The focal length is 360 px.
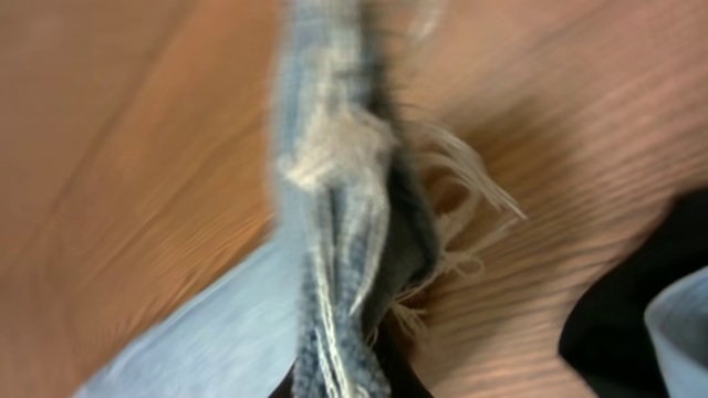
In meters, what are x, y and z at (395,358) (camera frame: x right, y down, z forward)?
(0.008, 0.030, 0.066)

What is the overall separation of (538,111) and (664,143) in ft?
0.213

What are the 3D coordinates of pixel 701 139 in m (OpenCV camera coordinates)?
(0.180, -0.029, 0.182)

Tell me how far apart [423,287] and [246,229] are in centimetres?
19.6

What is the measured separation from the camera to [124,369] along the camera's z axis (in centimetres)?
56.4

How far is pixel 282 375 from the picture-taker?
1.207 ft

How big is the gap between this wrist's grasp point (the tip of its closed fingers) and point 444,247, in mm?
177

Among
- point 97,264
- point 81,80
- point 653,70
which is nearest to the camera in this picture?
point 653,70

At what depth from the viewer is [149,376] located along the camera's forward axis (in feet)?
1.716

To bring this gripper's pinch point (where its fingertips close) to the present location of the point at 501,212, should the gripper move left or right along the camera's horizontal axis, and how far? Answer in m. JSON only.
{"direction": "right", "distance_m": 0.100}

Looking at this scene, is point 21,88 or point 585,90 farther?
point 21,88

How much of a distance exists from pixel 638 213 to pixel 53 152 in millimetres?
664

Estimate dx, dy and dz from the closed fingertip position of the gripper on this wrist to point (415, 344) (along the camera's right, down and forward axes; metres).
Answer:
(0.051, 0.081, 0.187)

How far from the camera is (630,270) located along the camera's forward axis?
0.202 metres

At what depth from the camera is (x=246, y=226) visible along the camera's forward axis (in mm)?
373

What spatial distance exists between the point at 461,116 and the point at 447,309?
0.458 feet

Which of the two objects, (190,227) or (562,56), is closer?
(562,56)

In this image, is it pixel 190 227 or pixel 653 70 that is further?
pixel 190 227

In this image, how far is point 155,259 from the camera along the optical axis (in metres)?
0.478

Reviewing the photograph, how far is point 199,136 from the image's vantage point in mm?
400

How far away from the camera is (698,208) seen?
0.182 m

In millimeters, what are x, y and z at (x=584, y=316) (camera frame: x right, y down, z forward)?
(142, 73, 216)

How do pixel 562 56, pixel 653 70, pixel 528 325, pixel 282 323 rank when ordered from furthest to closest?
pixel 282 323 > pixel 528 325 > pixel 562 56 > pixel 653 70

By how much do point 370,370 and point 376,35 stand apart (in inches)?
10.19

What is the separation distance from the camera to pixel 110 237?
54.4cm

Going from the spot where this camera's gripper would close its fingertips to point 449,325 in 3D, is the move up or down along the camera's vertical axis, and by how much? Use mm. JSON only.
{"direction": "down", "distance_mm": 60}

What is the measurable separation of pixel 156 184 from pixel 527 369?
44.8 cm
